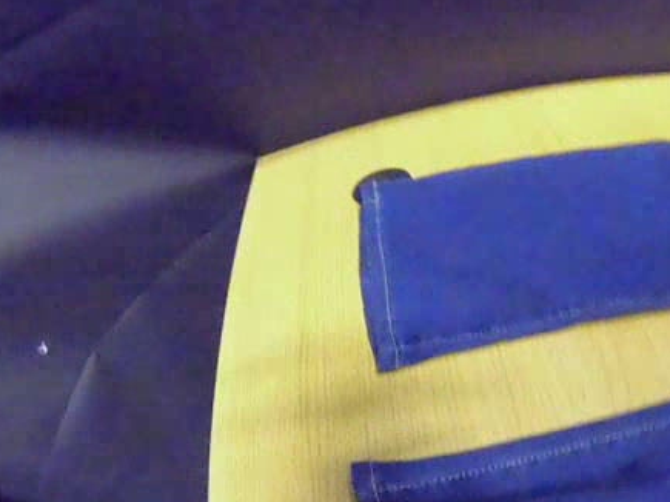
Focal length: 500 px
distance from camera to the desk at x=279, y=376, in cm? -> Roughly 30.5 centimeters.
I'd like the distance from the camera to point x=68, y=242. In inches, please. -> Roughly 18.1 inches.
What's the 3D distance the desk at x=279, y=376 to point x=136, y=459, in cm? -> Roughly 29.0 centimeters.
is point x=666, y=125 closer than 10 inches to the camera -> No.
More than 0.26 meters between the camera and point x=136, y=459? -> Yes.
